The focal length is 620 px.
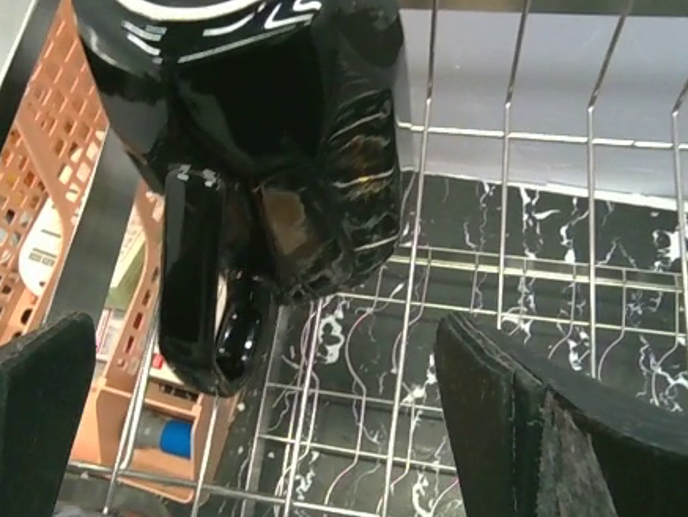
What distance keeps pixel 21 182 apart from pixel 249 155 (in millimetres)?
503

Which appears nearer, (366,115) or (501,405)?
(501,405)

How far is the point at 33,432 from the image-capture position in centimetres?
10.7

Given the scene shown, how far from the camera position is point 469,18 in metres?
0.457

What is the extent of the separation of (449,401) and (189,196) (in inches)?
2.93

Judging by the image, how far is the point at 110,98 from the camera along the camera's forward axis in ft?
0.442

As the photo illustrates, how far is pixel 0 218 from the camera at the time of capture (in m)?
0.536

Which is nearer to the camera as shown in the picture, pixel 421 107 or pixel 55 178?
pixel 55 178

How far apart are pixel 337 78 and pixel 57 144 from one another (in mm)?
422

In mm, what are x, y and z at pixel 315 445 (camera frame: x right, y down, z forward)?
(-24, 155, 515)

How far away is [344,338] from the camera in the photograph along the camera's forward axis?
550mm

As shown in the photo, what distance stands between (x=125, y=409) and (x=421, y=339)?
257mm

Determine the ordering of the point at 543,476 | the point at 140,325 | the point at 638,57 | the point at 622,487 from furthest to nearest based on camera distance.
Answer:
the point at 140,325 > the point at 638,57 > the point at 543,476 > the point at 622,487

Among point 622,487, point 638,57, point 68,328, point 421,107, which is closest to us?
point 622,487

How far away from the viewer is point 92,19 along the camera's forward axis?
0.407 ft

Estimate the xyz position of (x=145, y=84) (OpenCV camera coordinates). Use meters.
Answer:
(-0.041, -0.036, 0.124)

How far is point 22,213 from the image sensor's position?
1.845 ft

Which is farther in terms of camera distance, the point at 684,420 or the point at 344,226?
the point at 344,226

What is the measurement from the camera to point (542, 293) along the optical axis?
1.812 feet

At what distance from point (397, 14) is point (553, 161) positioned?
46.9 centimetres

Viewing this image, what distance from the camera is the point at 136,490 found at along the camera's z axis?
1.687 ft

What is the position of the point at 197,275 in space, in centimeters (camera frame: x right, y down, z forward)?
(-3.5, 0.4, 14.5)

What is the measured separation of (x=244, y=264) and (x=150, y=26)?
70mm
